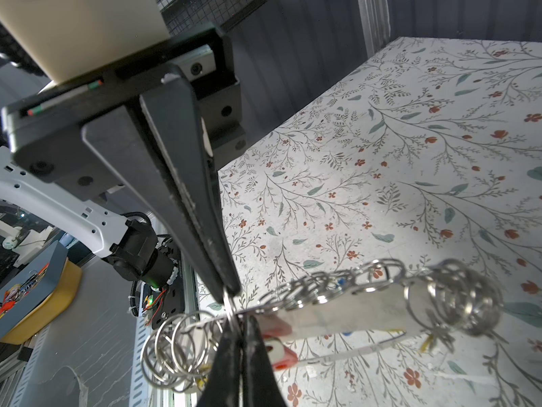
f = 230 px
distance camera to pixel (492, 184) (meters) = 0.323
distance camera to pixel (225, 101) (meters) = 0.123
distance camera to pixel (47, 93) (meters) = 0.083
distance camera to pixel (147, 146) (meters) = 0.082
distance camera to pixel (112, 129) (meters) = 0.079
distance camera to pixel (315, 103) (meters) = 0.638
